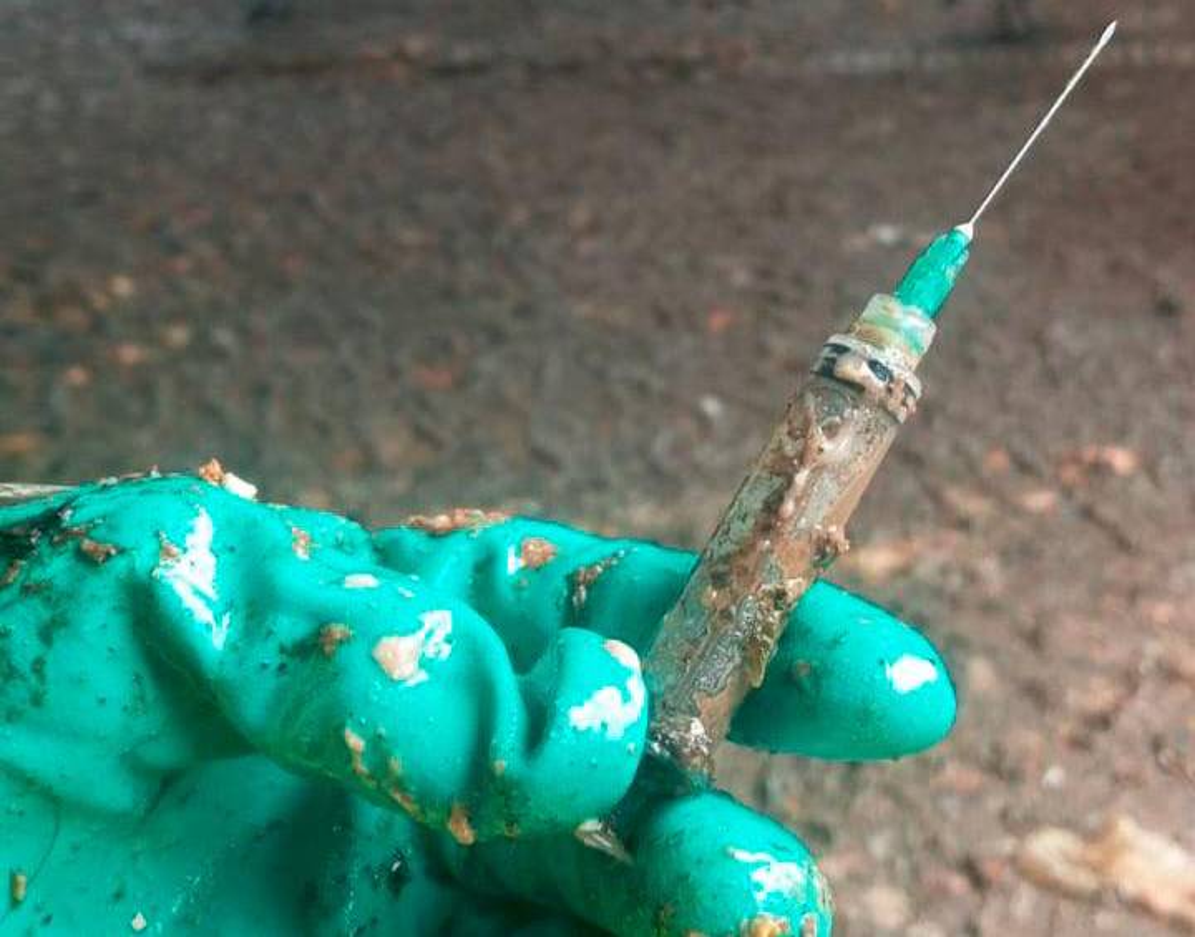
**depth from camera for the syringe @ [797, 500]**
about 35.1 centimetres

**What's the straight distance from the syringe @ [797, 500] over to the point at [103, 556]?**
about 10.2 centimetres

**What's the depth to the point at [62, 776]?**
about 34.5 centimetres

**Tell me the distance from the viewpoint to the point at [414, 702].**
about 33.0 centimetres

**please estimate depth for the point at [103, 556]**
about 34.1 centimetres

